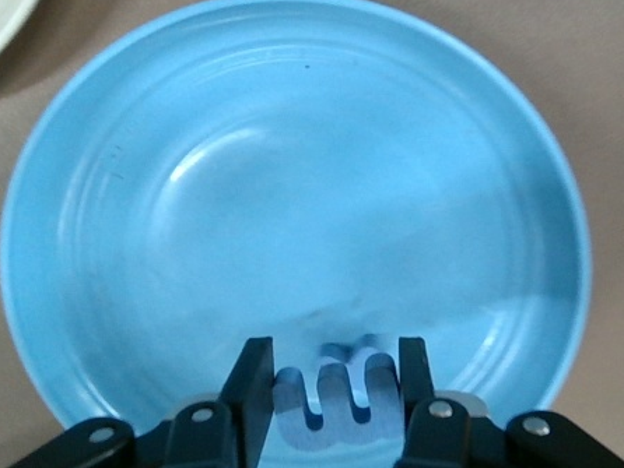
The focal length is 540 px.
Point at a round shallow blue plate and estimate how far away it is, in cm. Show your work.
Pixel: (129, 194)
Edges: (3, 217), (579, 201)
Size in pixels = √((579 − 3)² + (217 − 201)²) = 576 px
True size ≈ 18.9 cm
Distance = focal length × true size / size in pixels = 540 × 18.9 / 576 = 17.7 cm
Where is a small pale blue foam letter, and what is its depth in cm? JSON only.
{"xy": [335, 387], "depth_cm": 14.9}
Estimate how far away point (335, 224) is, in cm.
20.1
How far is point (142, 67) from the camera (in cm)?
17.5
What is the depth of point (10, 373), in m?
0.219
